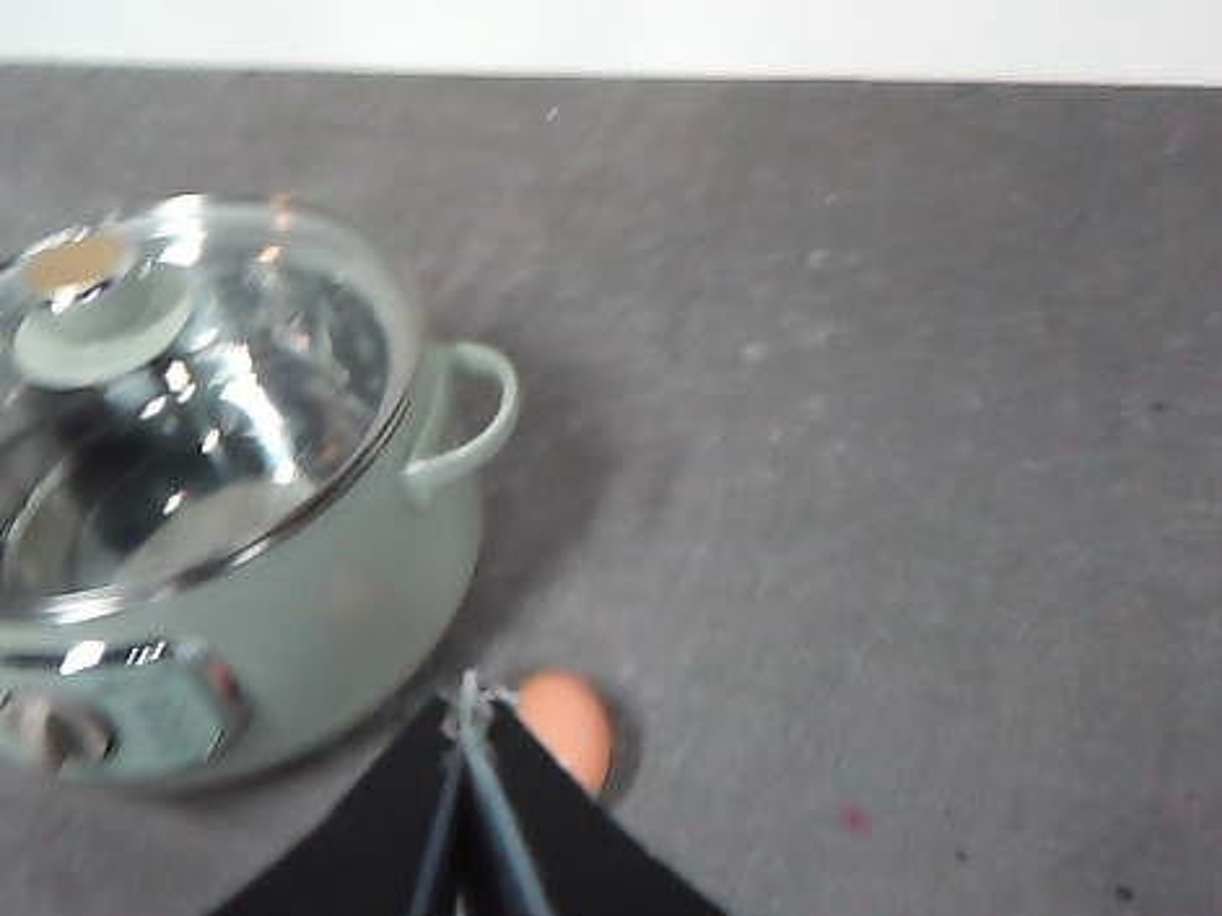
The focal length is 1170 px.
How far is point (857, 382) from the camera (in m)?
0.580
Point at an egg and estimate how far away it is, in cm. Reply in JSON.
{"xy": [569, 725], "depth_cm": 43.8}
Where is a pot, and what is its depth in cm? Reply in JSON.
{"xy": [328, 587], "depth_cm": 41.9}
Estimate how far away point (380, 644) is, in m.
0.455
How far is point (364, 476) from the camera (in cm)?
41.4
